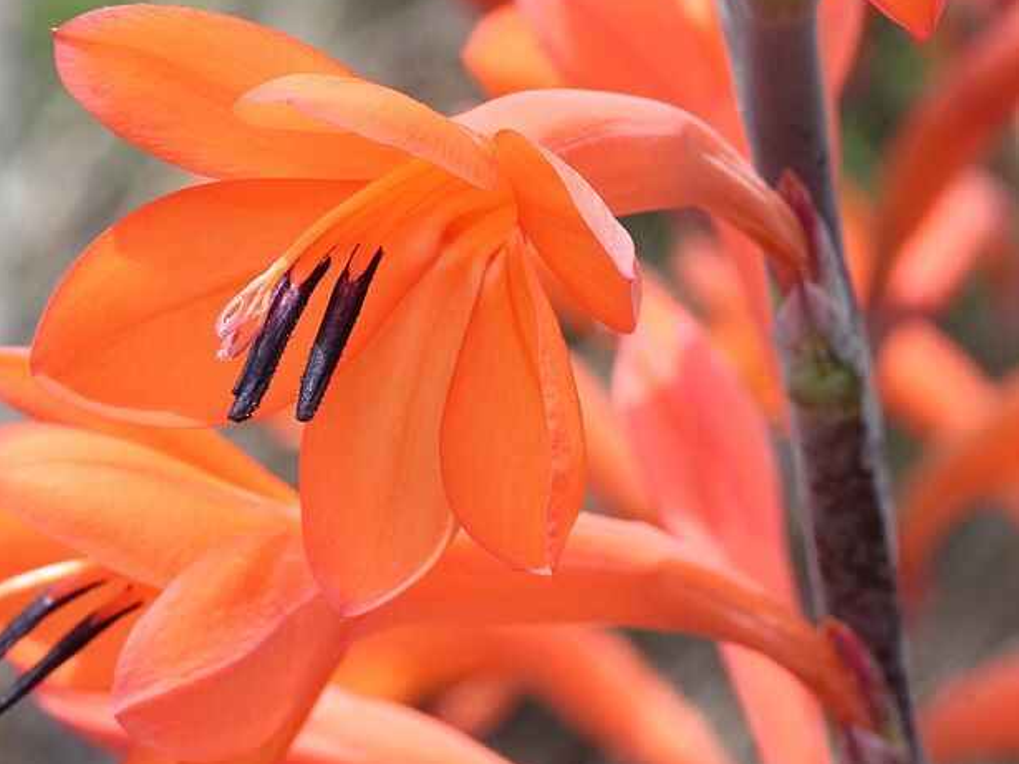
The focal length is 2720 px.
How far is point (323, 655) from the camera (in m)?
0.19
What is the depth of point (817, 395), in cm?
19.7
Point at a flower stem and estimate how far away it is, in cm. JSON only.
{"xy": [830, 373], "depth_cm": 19.6}
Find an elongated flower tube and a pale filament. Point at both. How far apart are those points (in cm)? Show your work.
Elongated flower tube: pixel (265, 635), depth: about 18.2 cm
Pale filament: pixel (315, 249), depth: about 18.0 cm
Offset in the image plane: about 2.6 cm
Depth offset = 18.2 - 18.0 = 0.2 cm
Straight-line distance = sqrt(offset in the image plane^2 + depth offset^2) = sqrt(2.6^2 + 0.2^2) = 2.6 cm
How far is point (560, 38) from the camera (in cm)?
21.3
